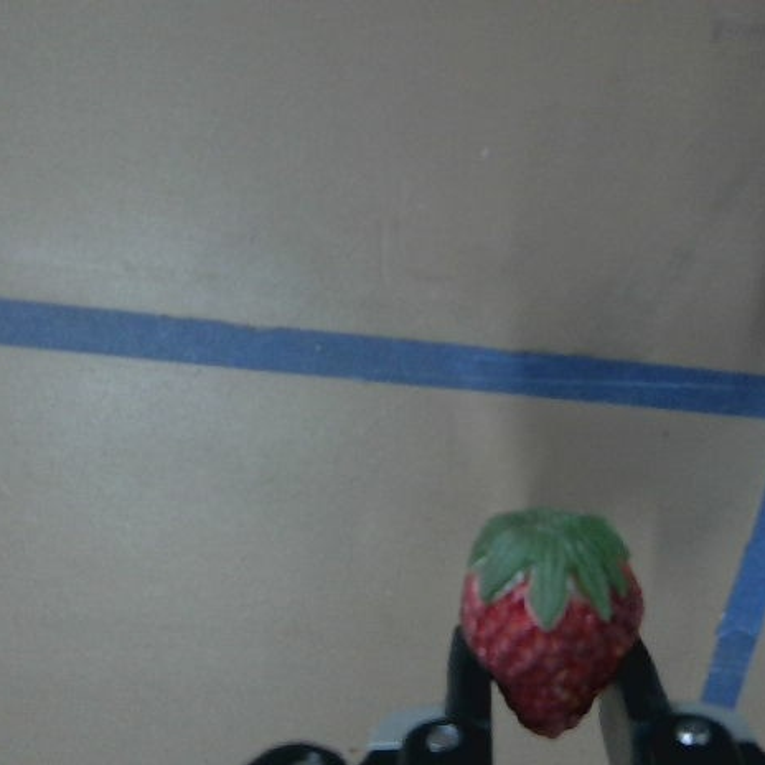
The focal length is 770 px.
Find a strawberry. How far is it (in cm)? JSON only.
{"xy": [553, 597], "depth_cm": 12.6}
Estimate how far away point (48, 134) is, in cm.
17.9
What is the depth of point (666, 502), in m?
0.20
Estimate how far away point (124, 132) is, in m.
0.18
